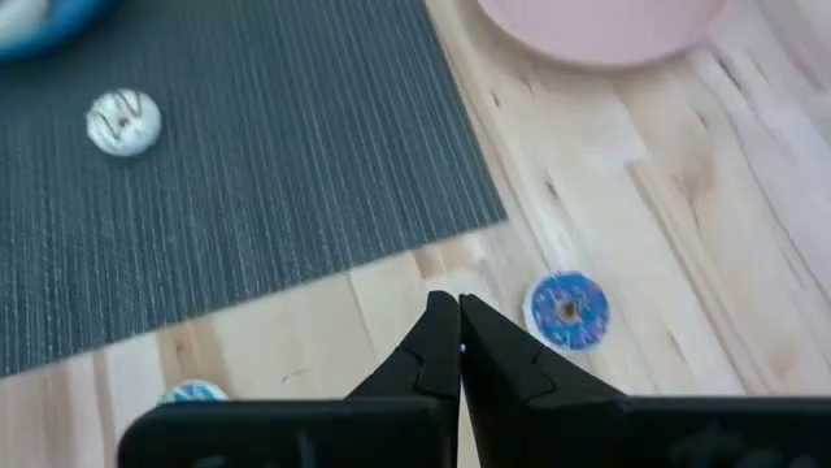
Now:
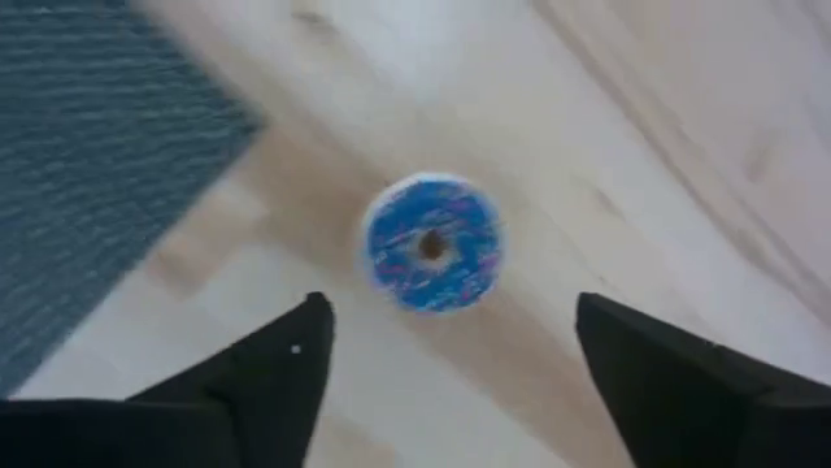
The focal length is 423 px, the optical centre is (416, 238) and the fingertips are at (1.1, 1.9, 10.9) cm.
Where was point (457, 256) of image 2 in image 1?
[580, 319]
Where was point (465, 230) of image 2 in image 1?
[589, 306]
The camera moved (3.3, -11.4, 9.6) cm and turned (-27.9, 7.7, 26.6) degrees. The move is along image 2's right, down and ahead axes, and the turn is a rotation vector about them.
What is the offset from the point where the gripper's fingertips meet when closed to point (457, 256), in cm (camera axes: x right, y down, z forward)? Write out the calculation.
Match in image 1: (580, 319)
Lens distortion: small
Corrected for the turn = (580, 319) rotated by (27.9, -7.7, -26.6) degrees = (497, 44)
Disparity in y = 44 - 256 = -212 px
Pixels from centre = 44 - 238 = -194 px
Depth = (focal length · move down - pixels from centre · move ahead) / disparity = (423 · (-11.4) - (-194) · 9.6) / (-212) = (-4822.2 - (-1862.4)) / (-212) = -2959.8 / (-212) = 14.0 cm
Right of the camera = (x - centre x) · depth / focal length = (457 - 416) · 14.0 / 423 = 1.4 cm
Down from the camera = (y - centre y) · depth / focal length = (256 - 238) · 14.0 / 423 = 0.6 cm
From the fingertips = (right, down, depth) - fingertips = (1.4, 0.6, 14.0) - (1.1, 1.9, 10.9) = (0.3, -1.3, 3.1) cm
Between the fingers? no
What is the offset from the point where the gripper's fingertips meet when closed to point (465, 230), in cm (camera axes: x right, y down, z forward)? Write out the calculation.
Match in image 1: (589, 306)
Lens distortion: small
Corrected for the turn = (589, 306) rotated by (27.9, -7.7, -26.6) degrees = (501, 26)
Disparity in y = 26 - 230 = -204 px
Pixels from centre = 26 - 238 = -212 px
Depth = (focal length · move down - pixels from centre · move ahead) / disparity = (423 · (-11.4) - (-212) · 9.6) / (-204) = (-4822.2 - (-2035.2)) / (-204) = -2787 / (-204) = 13.7 cm
Right of the camera = (x - centre x) · depth / focal length = (465 - 416) · 13.7 / 423 = 1.6 cm
Down from the camera = (y - centre y) · depth / focal length = (230 - 238) · 13.7 / 423 = -0.3 cm
From the fingertips = (right, down, depth) - fingertips = (1.6, -0.3, 13.7) - (1.1, 1.9, 10.9) = (0.5, -2.2, 2.8) cm
Between the fingers? no
